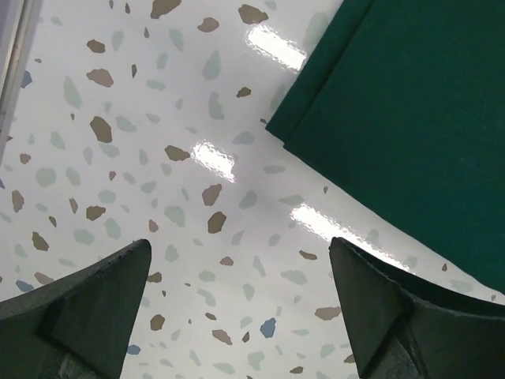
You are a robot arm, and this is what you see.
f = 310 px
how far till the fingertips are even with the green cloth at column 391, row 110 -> 0.087 metres
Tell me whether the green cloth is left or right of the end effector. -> Right
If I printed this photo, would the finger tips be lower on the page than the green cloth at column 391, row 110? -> Yes
